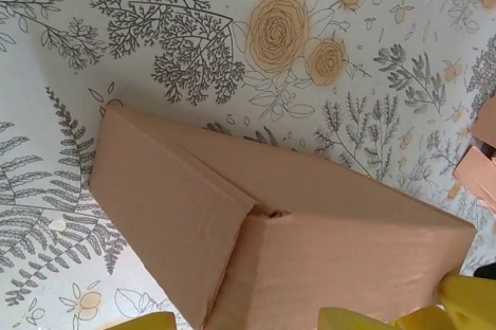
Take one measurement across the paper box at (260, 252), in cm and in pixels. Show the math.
Actual size: about 15.3 cm
Opposite edges: (107, 214), (435, 297)
Size in pixels = sqrt((435 - 107)^2 + (297 - 214)^2) = 338 px
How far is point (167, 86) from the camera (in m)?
0.19
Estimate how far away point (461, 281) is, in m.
0.19
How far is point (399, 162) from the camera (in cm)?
32.6
